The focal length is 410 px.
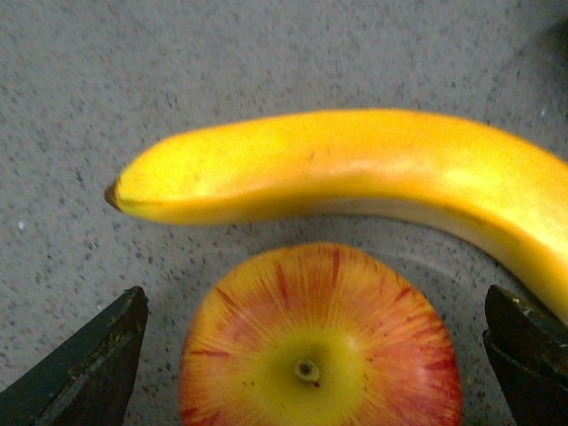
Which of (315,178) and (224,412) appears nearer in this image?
(224,412)

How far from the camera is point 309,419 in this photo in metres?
0.078

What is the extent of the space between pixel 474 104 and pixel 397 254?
83mm

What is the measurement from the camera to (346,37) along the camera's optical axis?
8.02 inches

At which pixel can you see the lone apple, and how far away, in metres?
(318, 359), 0.082 metres

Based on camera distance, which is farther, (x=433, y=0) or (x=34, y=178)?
(x=433, y=0)

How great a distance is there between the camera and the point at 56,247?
6.24 inches

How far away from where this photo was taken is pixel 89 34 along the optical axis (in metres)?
0.208

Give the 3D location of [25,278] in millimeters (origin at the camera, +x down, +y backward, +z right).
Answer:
(26, -153, -100)

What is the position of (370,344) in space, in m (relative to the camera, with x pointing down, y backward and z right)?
(0.027, -0.083, 0.017)

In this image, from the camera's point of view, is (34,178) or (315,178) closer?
(315,178)

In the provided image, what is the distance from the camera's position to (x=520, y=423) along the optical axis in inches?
3.45

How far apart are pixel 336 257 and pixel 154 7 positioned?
0.194m

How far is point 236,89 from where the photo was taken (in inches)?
7.52

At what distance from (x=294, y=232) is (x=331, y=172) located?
0.123ft

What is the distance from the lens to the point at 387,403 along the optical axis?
79mm

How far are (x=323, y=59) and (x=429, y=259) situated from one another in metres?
0.109

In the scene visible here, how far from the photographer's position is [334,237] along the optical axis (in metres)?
0.160
